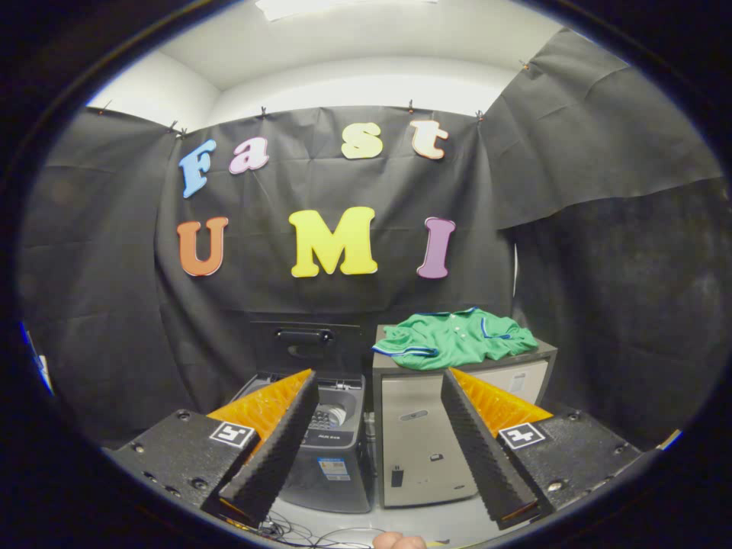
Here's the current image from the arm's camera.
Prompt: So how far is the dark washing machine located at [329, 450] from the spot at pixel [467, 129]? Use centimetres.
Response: 163.7 cm

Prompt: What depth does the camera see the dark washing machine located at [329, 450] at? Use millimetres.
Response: 436 mm

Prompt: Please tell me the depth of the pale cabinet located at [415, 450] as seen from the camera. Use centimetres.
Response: 45.4 cm

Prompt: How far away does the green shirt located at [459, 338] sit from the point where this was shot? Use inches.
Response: 20.1 in

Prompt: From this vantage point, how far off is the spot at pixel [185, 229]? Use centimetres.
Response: 97.9 cm

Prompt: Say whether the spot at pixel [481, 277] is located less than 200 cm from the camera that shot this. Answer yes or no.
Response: yes

